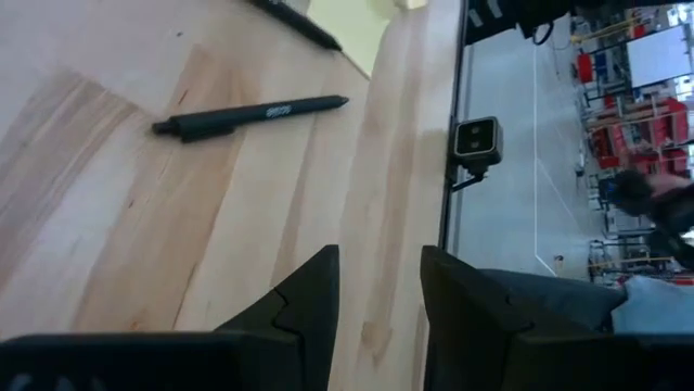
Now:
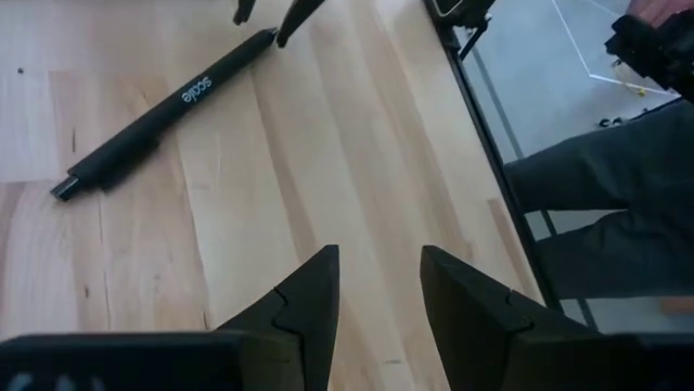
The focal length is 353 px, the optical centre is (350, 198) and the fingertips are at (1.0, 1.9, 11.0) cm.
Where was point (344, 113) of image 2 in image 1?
[358, 181]
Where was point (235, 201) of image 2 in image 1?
[257, 199]
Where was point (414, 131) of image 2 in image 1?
[396, 222]
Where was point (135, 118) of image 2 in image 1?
[227, 106]
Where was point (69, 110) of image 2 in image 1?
[192, 76]
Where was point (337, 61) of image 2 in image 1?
[373, 145]
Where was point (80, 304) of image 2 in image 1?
[123, 210]
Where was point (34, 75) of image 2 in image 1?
[185, 41]
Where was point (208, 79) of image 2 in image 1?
[289, 108]
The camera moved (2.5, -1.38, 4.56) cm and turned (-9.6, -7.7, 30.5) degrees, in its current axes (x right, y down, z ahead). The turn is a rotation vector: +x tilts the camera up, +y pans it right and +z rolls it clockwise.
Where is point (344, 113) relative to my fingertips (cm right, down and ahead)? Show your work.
In image 1: (358, 181)
Lens distortion: small
Without the rotation = (358, 181) rotated by (9.6, 7.7, -30.5) degrees = (379, 109)
Shift in x = 379 - 344 = 35 px
Pixels from centre = 379 - 350 = 29 px
Depth = (focal length · move right - pixels from centre · move ahead) / shift = (353 · 2.5 - 29 · 4.56) / 35 = (882.5 - 132.24) / 35 = 750.26 / 35 = 21.4 cm
Right of the camera = (x - centre x) · depth / focal length = (344 - 350) · 21.4 / 353 = -0.4 cm
Down from the camera = (y - centre y) · depth / focal length = (113 - 198) · 21.4 / 353 = -5.2 cm
From the fingertips = (right, down, depth) - fingertips = (-0.4, -5.2, 21.4) - (1.0, 1.9, 11.0) = (-1.4, -7.1, 10.4) cm
Would closing now pinch that exact spot? no
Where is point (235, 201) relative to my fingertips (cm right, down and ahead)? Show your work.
In image 1: (257, 199)
Lens distortion: small
Without the rotation = (257, 199) rotated by (9.6, 7.7, -30.5) degrees = (302, 177)
Shift in x = 302 - 235 = 67 px
Pixels from centre = 302 - 350 = -48 px
Depth = (focal length · move right - pixels from centre · move ahead) / shift = (353 · 2.5 - (-48) · 4.56) / 67 = (882.5 - (-218.88)) / 67 = 1101.38 / 67 = 16.4 cm
Right of the camera = (x - centre x) · depth / focal length = (235 - 350) · 16.4 / 353 = -5.3 cm
Down from the camera = (y - centre y) · depth / focal length = (201 - 198) · 16.4 / 353 = 0.1 cm
From the fingertips = (right, down, depth) - fingertips = (-5.3, 0.1, 16.4) - (1.0, 1.9, 11.0) = (-6.3, -1.8, 5.4) cm
Would closing now pinch that exact spot? no
